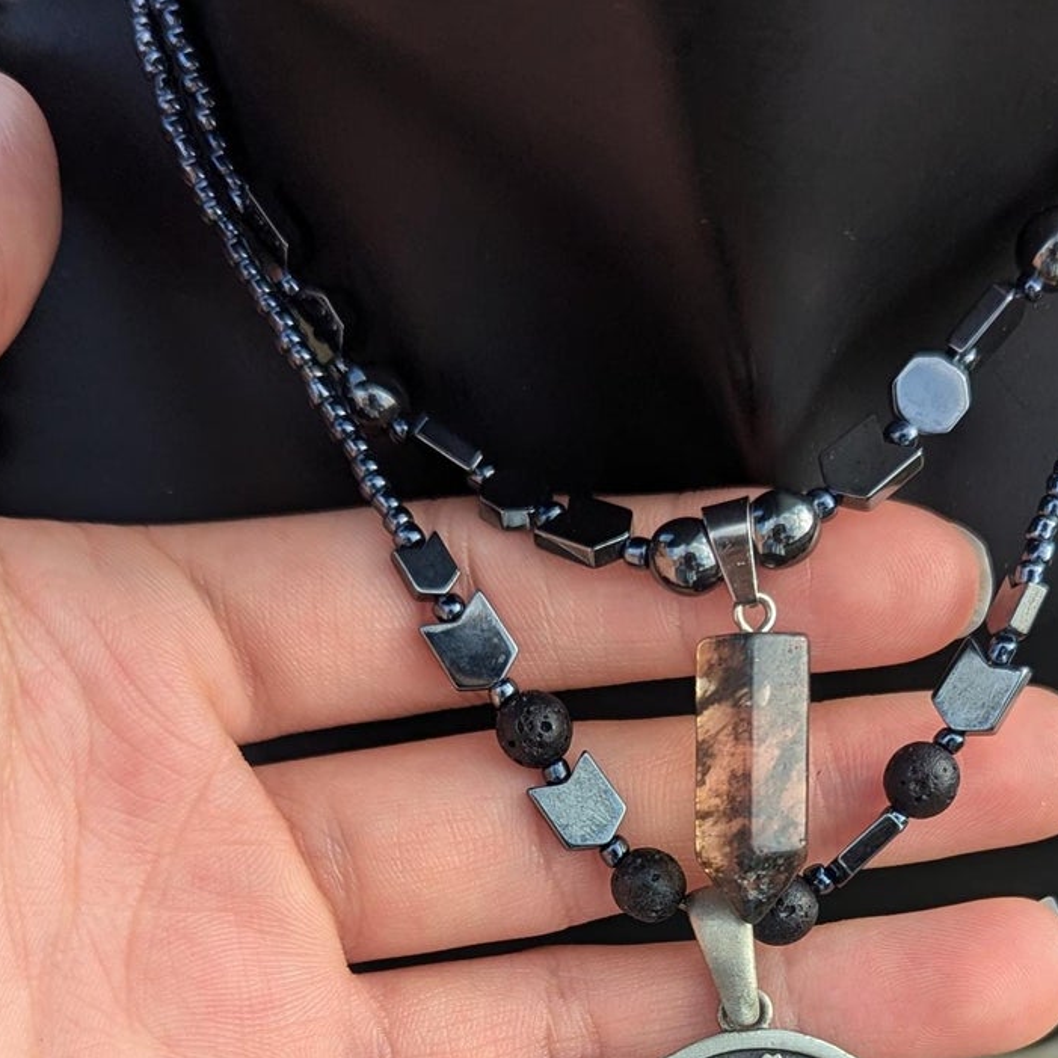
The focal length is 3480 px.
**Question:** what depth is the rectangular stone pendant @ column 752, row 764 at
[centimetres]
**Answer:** 29.6 centimetres

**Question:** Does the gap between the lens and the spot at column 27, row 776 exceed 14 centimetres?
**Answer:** yes

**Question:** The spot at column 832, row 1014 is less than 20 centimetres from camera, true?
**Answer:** no

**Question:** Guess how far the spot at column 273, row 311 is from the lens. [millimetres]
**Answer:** 293 millimetres

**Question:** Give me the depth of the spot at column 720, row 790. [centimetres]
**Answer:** 29.8 centimetres

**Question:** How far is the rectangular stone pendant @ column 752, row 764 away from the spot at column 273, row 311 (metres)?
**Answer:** 0.055 metres

